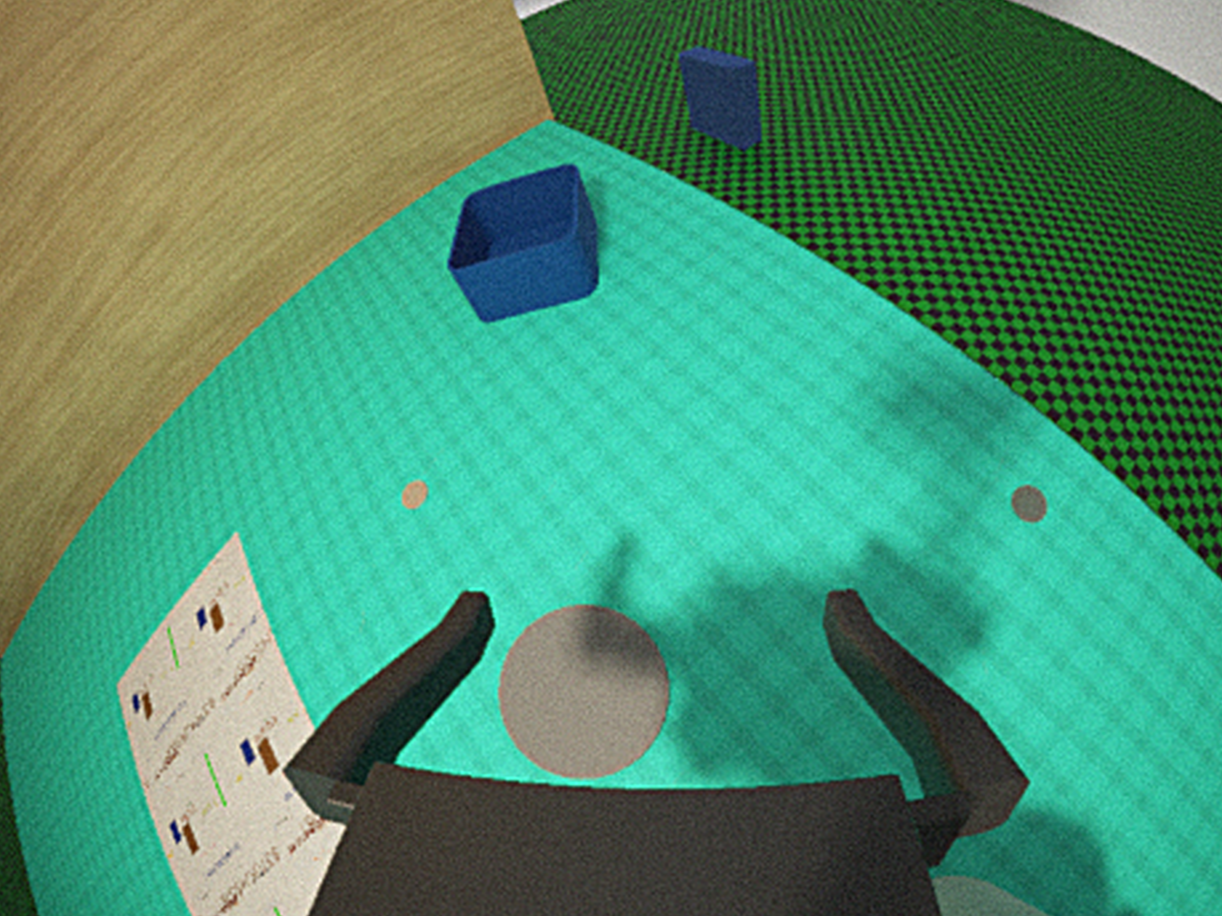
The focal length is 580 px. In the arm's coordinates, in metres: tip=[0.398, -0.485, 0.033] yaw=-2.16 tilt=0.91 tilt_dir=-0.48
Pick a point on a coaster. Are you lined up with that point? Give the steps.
Coaster: at (584, 690)
Going straight down, the gripper lands at: (704, 669)
Error right in the image ≈ -0.058 m
Error up in the image ≈ -0.011 m
Image right, in the arm's axes = (cos(yaw), sin(yaw)) = (cos(-2.16), sin(-2.16)) = (-0.556, -0.831)
Image up, in the arm's axes = (-sin(yaw), cos(yaw)) = (0.831, -0.556)
Move = error right · image right + error up · image up = -0.058 · (-0.556, -0.831) + (-0.011) · (0.831, -0.556) = (0.023, 0.054) m
New position = tip + move = (0.398, -0.485) + (0.023, 0.054) = (0.421, -0.431) m
Length of the move = √(0.023² + 0.054²) = 0.059 m
Lined up (within 0.02 m)? 0.059 ≥ 0.02, so no
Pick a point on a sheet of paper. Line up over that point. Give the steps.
Sheet of paper: at (227, 778)
Going straight down, the gripper lands at: (704, 669)
Error right in the image ≈ -0.316 m
Error up in the image ≈ -0.097 m
Image right, in the arm's axes = (cos(yaw), sin(yaw)) = (cos(-2.16), sin(-2.16)) = (-0.556, -0.831)
Image up, in the arm's axes = (-sin(yaw), cos(yaw)) = (0.831, -0.556)
Move = error right · image right + error up · image up = -0.316 · (-0.556, -0.831) + (-0.097) · (0.831, -0.556) = (0.095, 0.317) m
New position = tip + move = (0.398, -0.485) + (0.095, 0.317) = (0.493, -0.168) m
Length of the move = √(0.095² + 0.317²) = 0.331 m
Already lined up (within 0.02 m)? 0.331 ≥ 0.02, so no
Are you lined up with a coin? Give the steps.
Coin: at (1028, 504)
Going straight down, the gripper lands at: (704, 669)
Error right in the image ≈ 0.175 m
Error up in the image ≈ 0.068 m
Image right, in the arm's axes = (cos(yaw), sin(yaw)) = (cos(-2.16), sin(-2.16)) = (-0.556, -0.831)
Image up, in the arm's axes = (-sin(yaw), cos(yaw)) = (0.831, -0.556)
Move = error right · image right + error up · image up = 0.175 · (-0.556, -0.831) + 0.068 · (0.831, -0.556) = (-0.041, -0.183) m
New position = tip + move = (0.398, -0.485) + (-0.041, -0.183) = (0.357, -0.668) m
Length of the move = √((-0.041)² + (-0.183)²) = 0.188 m
Lined up (within 0.02 m)? 0.188 ≥ 0.02, so no
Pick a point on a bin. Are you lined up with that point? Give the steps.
Bin: at (520, 227)
Going straight down, the gripper lands at: (704, 669)
Error right in the image ≈ -0.141 m
Error up in the image ≈ 0.339 m
Image right, in the arm's axes = (cos(yaw), sin(yaw)) = (cos(-2.16), sin(-2.16)) = (-0.556, -0.831)
Image up, in the arm's axes = (-sin(yaw), cos(yaw)) = (0.831, -0.556)
Move = error right · image right + error up · image up = -0.141 · (-0.556, -0.831) + 0.339 · (0.831, -0.556) = (0.360, -0.071) m
New position = tip + move = (0.398, -0.485) + (0.360, -0.071) = (0.758, -0.556) m
Length of the move = √(0.360² + (-0.071)²) = 0.367 m
Lined up (within 0.02 m)? 0.367 ≥ 0.02, so no
